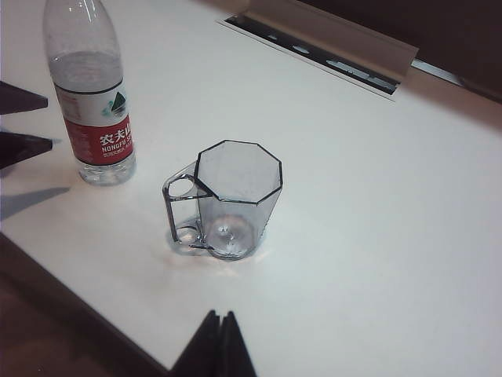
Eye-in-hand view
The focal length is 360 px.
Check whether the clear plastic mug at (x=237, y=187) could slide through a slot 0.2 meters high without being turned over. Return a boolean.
true

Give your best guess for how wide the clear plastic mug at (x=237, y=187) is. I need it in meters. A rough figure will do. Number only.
0.09

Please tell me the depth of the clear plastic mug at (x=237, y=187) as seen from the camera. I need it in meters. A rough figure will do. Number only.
0.36

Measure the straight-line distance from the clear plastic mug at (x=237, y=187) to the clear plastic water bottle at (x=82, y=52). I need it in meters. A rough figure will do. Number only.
0.18

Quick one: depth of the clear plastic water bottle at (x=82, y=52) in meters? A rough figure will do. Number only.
0.30

